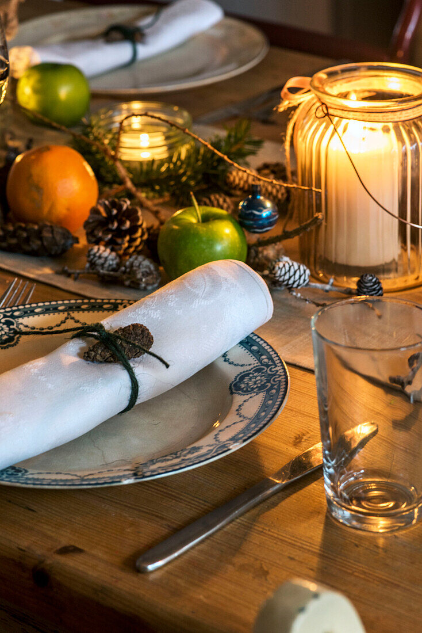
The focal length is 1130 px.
**Question:** camera to the small glass tealight holder distance pls
A rough figure will do.
**Answer:** 116 cm

**Question:** Which is the far one, the evergreen sprig located at column 175, row 171 or the white pillar candle located at column 353, row 201?
**Answer:** the evergreen sprig

**Question:** Need to know if the orange fruit is further from the camera than the green twine located at column 111, row 346. (yes/no)
**Answer:** yes

**Question:** Estimate depth: the silver knife located at column 256, row 496. A rough figure will do.
**Answer:** 72 cm

